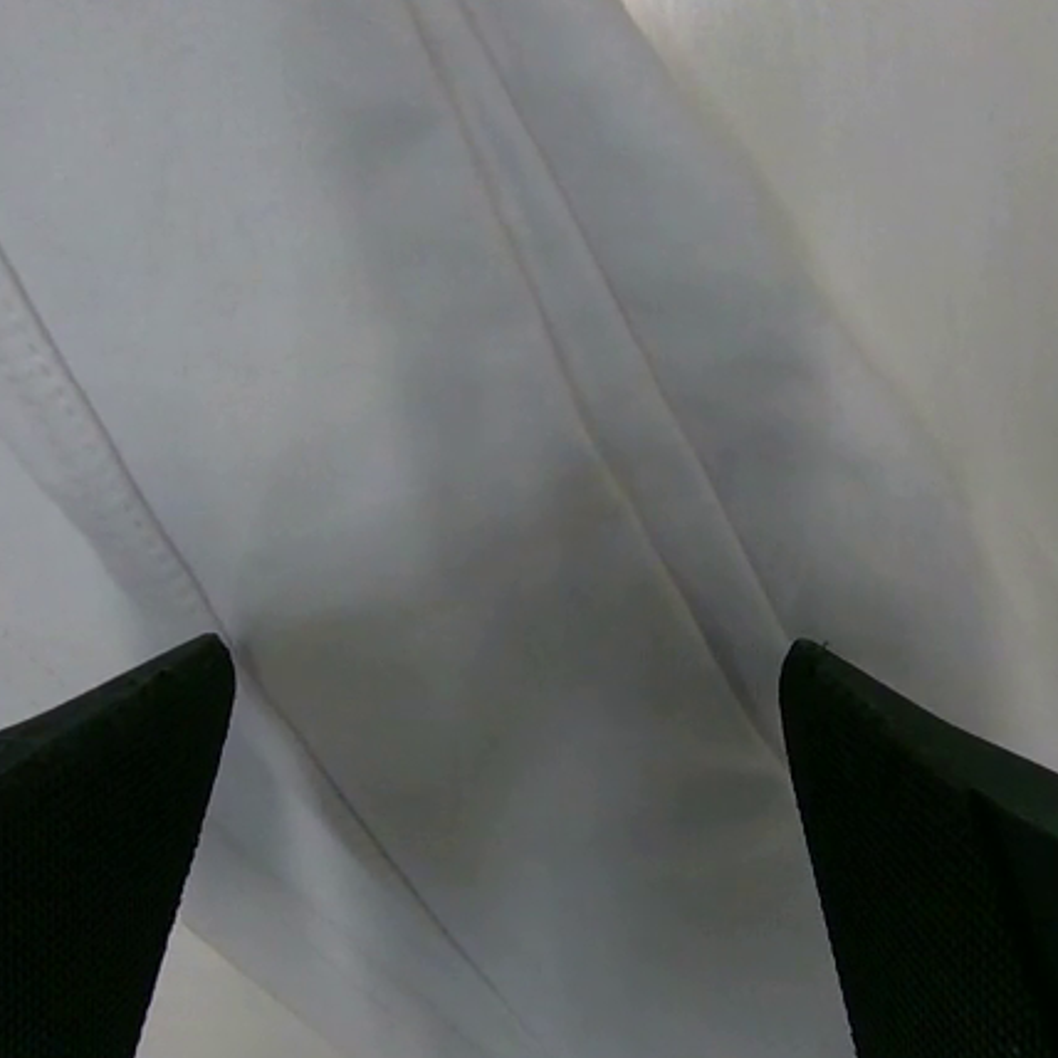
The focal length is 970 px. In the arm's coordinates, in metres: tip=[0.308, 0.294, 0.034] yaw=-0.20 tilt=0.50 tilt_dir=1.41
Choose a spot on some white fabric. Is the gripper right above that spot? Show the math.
White fabric: pixel (317, 305)
Going straight down, the gripper lands at: (508, 618)
Offset right in the picture ≈ -0.028 m
Offset up in the picture ≈ 0.052 m
Picture right, in the arm's axes = (cos(yaw), sin(yaw)) = (cos(-0.20), sin(-0.20)) = (0.980, -0.199)
Picture up, in the arm's axes = (-sin(yaw), cos(yaw)) = (0.199, 0.980)
Move = offset right × picture right + offset up × picture up = -0.028 × (0.980, -0.199) + 0.052 × (0.199, 0.980) = (-0.017, 0.057) m
Target = tip + move = (0.308, 0.294) + (-0.017, 0.057) = (0.291, 0.351) m
Length of the move = √((-0.017)² + 0.057²) = 0.059 m
Lined up (within 0.02 m)? 0.059 ≥ 0.02, so no
